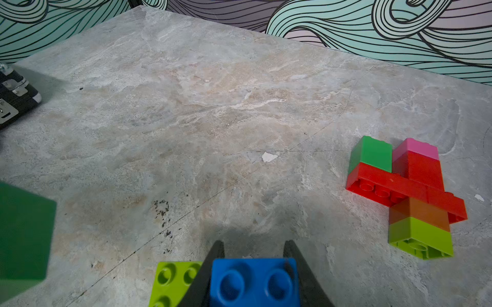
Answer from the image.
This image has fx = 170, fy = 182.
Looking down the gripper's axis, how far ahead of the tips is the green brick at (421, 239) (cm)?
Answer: 4.4 cm
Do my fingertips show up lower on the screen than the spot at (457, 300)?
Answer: no
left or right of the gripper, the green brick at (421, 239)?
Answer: right
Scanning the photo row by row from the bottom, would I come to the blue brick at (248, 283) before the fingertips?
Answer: yes
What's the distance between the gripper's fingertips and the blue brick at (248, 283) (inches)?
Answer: 1.2 in
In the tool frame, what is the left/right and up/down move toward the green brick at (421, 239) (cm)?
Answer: right by 15.1 cm and down by 4.6 cm
